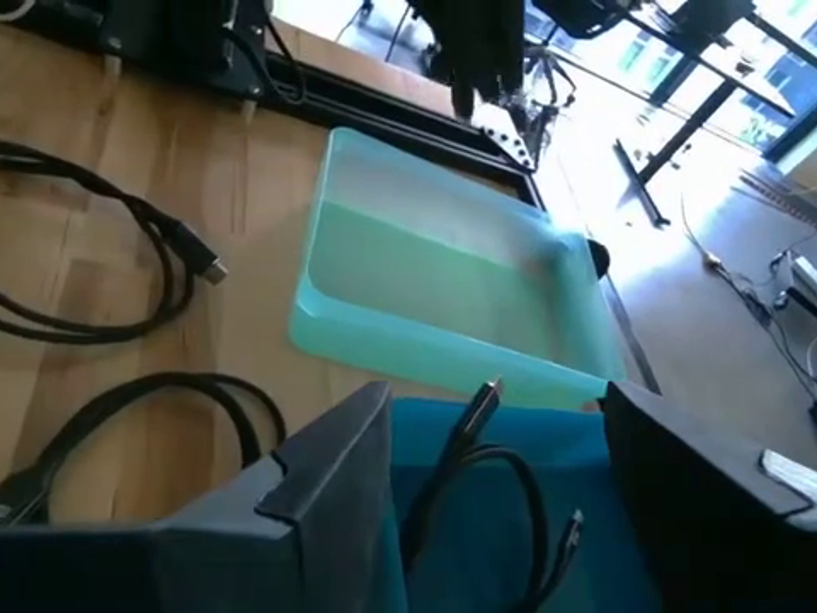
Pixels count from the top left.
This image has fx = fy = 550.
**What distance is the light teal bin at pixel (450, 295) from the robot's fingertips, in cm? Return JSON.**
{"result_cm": 37.6}

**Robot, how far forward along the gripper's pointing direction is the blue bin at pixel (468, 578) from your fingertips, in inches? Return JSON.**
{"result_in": 6.2}

